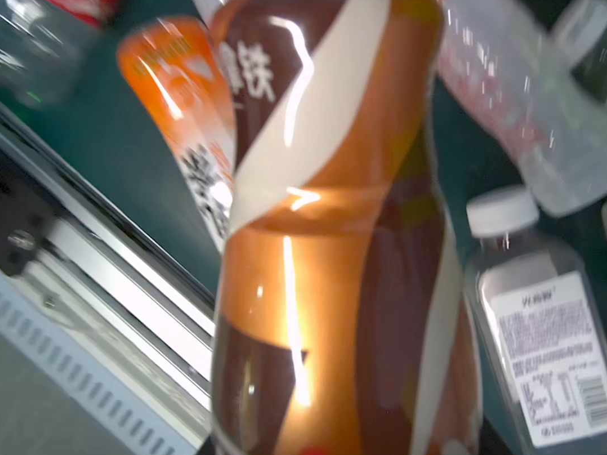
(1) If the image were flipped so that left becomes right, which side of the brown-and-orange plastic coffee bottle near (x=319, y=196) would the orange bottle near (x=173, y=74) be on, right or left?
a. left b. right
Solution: b
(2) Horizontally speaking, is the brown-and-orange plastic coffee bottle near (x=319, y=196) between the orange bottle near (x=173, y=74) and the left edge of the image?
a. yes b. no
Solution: b
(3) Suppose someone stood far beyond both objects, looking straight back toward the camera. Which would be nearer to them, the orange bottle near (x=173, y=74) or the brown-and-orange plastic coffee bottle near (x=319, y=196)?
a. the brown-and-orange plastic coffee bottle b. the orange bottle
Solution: b
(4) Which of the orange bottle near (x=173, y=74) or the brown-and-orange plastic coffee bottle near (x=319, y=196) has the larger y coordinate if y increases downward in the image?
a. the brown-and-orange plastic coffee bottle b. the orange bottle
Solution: a
